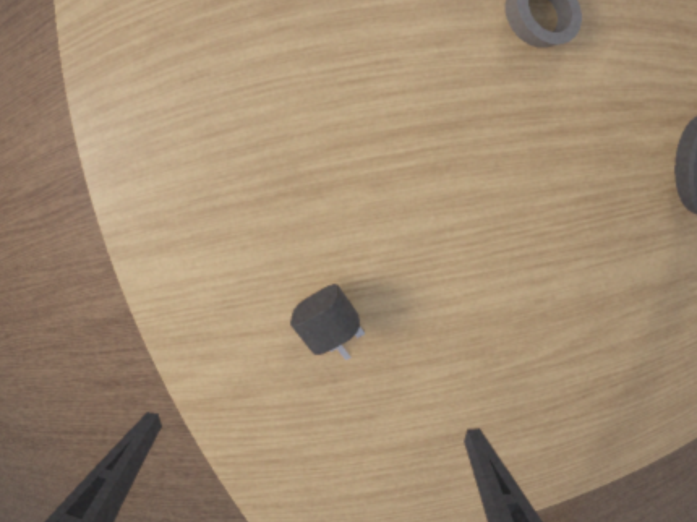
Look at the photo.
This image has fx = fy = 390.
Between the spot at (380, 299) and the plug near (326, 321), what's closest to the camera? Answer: The plug near (326, 321)
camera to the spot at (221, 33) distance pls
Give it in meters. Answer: Around 0.202 m
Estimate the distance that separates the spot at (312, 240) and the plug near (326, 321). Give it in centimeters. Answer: Around 5.4 cm
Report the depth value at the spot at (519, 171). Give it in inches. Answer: Around 9.3 in
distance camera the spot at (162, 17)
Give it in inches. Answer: Around 7.7 in
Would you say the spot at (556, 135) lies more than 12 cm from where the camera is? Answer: Yes
